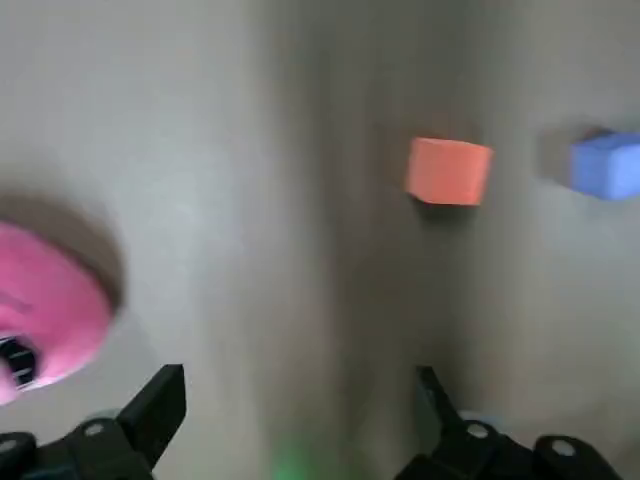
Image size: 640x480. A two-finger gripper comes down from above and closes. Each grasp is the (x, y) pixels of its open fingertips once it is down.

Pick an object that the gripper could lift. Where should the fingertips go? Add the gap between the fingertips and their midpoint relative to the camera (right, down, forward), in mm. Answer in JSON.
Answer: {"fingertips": [[440, 136], [456, 206]], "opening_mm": 84, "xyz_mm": [142, -82, 434]}

